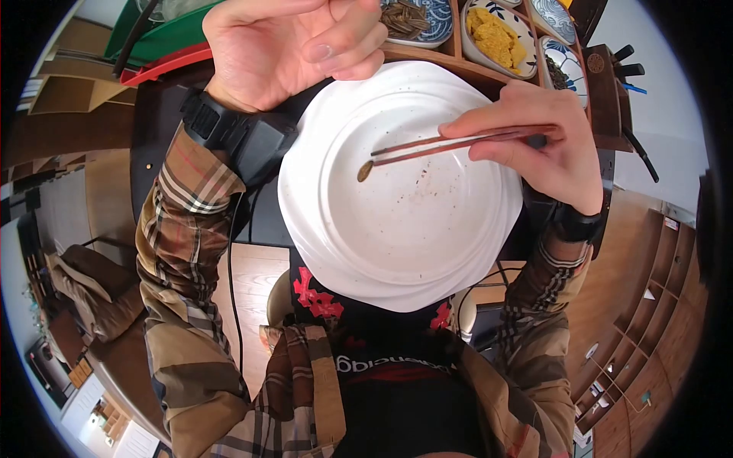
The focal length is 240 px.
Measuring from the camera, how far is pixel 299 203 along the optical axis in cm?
18.0

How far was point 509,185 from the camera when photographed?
7.22 inches

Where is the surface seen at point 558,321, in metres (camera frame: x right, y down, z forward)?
(0.279, 0.129, 0.215)

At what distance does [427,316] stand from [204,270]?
1.168 ft

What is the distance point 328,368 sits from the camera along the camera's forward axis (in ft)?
0.753

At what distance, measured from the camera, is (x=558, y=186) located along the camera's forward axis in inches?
4.48

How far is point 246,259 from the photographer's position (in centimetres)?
103.1

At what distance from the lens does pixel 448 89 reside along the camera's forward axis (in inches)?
6.26

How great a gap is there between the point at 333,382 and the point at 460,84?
307 millimetres

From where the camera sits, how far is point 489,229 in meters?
0.194

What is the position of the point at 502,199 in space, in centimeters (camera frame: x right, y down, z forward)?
(13.5, -2.7, 18.6)

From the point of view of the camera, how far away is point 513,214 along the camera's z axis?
0.192 m

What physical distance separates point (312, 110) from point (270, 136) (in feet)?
0.129

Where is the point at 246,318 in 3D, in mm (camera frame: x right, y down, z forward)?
(-587, 474, 1085)

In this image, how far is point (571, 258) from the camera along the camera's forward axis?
0.551ft
